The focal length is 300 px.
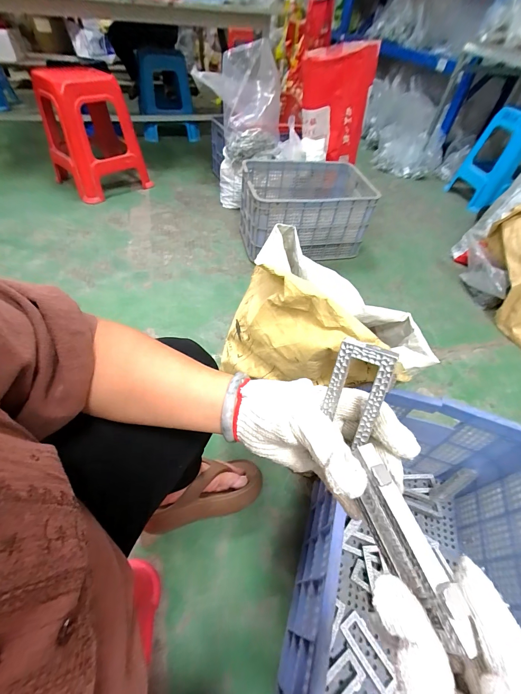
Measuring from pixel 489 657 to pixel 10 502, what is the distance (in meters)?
0.253

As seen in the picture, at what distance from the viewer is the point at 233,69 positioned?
55.79 inches

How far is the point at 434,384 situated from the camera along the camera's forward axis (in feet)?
3.100

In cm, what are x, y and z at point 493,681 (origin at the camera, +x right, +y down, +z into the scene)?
(11.0, 15.8, 14.2)

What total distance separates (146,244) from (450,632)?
4.807ft

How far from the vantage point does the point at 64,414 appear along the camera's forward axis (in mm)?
249

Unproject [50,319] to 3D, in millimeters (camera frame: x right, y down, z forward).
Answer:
(-169, -22, 242)

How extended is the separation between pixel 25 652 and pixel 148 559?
57.3 cm

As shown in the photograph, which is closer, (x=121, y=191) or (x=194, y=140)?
(x=121, y=191)

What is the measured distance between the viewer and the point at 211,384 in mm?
277

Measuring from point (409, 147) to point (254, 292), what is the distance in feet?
7.489

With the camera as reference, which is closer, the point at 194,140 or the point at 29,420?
the point at 29,420

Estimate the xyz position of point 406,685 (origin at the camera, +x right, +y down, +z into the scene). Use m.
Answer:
(0.077, 0.179, 0.158)

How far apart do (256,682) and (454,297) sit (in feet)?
4.506

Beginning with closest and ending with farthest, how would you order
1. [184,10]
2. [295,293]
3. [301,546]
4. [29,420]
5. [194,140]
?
[29,420], [295,293], [301,546], [184,10], [194,140]

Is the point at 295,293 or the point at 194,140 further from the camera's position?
the point at 194,140

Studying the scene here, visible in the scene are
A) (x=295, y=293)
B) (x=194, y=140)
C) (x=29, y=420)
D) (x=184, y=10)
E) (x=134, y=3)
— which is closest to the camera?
(x=29, y=420)

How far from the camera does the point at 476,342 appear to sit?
3.591 ft

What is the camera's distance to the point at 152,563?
0.615m

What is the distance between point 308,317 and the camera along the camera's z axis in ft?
1.420

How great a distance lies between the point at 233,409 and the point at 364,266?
4.186 feet

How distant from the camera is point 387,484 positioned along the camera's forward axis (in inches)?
7.82

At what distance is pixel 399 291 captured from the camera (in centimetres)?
127.1
